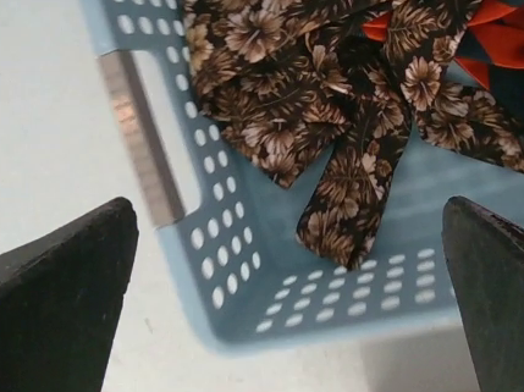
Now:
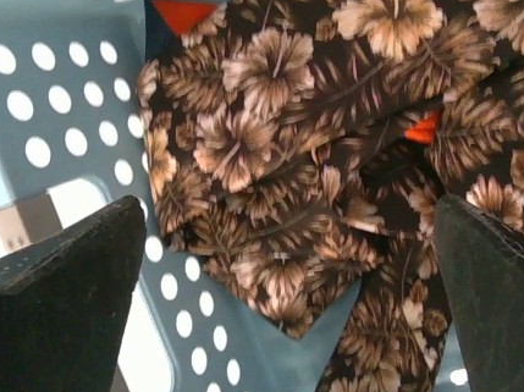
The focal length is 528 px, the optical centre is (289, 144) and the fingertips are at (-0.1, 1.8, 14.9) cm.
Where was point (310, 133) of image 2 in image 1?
[307, 21]
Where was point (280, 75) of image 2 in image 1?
out of view
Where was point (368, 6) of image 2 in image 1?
out of view
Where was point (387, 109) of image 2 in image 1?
[357, 7]
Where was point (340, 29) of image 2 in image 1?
out of view
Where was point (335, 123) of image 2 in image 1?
[323, 16]
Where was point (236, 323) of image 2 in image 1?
[240, 178]
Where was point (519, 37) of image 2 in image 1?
out of view
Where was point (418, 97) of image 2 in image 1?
[376, 0]
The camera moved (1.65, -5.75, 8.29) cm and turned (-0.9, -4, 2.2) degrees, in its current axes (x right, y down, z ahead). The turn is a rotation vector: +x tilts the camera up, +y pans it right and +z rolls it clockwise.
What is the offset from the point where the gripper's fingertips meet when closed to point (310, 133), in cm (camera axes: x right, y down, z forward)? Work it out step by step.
Match in image 1: (307, 21)
Lens distortion: small
Corrected for the turn = (307, 21) rotated by (0.9, 4, -2.2) degrees = (339, 10)
Disparity in y = 10 − 133 = -123 px
Pixels from centre = 10 − 144 = -134 px
Depth = (focal length × move down − pixels from centre × move ahead) ÷ disparity = (528 × (-5.75) − (-134) × 8.29) ÷ (-123) = (-3036 − (-1110.86)) ÷ (-123) = -1925.14 ÷ (-123) = 15.7 cm
Right of the camera = (x − centre x) × depth ÷ focal length = (310 − 289) × 15.7 ÷ 528 = 0.6 cm
Down from the camera = (y − centre y) × depth ÷ focal length = (133 − 144) × 15.7 ÷ 528 = -0.3 cm
From the fingertips = (right, down, depth) − fingertips = (0.6, -0.3, 15.7) − (-0.1, 1.8, 14.9) = (0.7, -2.1, 0.8) cm
If I closed now, would that point be between the fingertips? no
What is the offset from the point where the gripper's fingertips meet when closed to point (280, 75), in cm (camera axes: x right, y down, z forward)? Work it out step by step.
Match in image 1: out of view, so can't triangulate
Depth by eye ≈ 16.6 cm
Right of the camera = (x − centre x) × depth ÷ focal length = (280 − 289) × 16.6 ÷ 528 = -0.3 cm
Down from the camera = (y − centre y) × depth ÷ focal length = (75 − 144) × 16.6 ÷ 528 = -2.2 cm
From the fingertips = (right, down, depth) − fingertips = (-0.3, -2.2, 16.6) − (-0.1, 1.8, 14.9) = (-0.2, -4.0, 1.7) cm
If I closed now, would that point be between the fingertips? no
